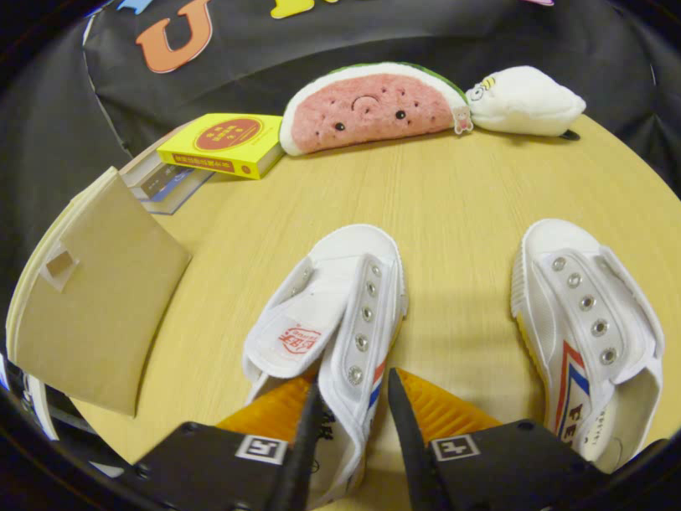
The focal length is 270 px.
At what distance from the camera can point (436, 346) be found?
0.161m

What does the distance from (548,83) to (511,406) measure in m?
0.460

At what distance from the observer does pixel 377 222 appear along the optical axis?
27.1 centimetres

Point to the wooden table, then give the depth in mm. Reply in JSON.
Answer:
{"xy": [456, 197], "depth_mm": 266}

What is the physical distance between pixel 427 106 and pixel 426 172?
0.130m

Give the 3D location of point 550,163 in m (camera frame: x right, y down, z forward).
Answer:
(0.285, -0.145, 0.264)

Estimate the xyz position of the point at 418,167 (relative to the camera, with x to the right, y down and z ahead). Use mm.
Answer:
(101, -134, 329)

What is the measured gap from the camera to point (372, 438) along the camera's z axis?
0.129 meters

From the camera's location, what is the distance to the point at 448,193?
10.78 inches

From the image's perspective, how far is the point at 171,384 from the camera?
0.191 metres

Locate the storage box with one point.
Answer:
(96, 305)

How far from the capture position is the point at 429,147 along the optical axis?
36.4cm

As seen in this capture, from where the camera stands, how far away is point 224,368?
193mm

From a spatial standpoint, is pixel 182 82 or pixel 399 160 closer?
pixel 399 160

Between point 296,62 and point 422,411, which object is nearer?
point 422,411

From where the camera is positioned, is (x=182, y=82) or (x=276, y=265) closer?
(x=276, y=265)

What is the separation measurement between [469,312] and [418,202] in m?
0.153

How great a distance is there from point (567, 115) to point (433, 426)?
1.511 feet

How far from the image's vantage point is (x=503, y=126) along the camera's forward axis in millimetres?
317
